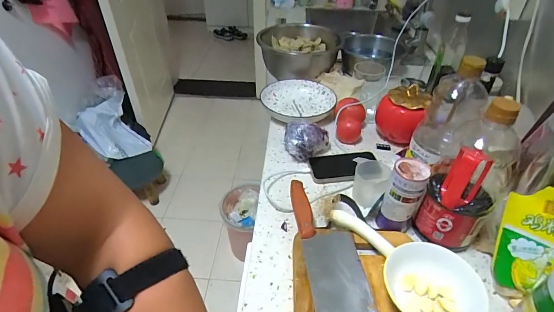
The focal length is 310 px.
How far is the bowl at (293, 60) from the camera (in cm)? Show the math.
Endpoints: (257, 43), (341, 42)
Physical span ~ 26.1 cm
Span in the image = sqrt((341 - 257)**2 + (43 - 42)**2) = 84 px
Depth = focal length * physical span / span in the image = 310 * 26.1 / 84 = 96.3 cm
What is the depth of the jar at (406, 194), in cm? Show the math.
Endpoints: (415, 158), (391, 230)
Physical span ~ 12.5 cm
Span in the image = sqrt((415 - 391)**2 + (230 - 158)**2) = 76 px
Depth = focal length * physical span / span in the image = 310 * 12.5 / 76 = 51.0 cm
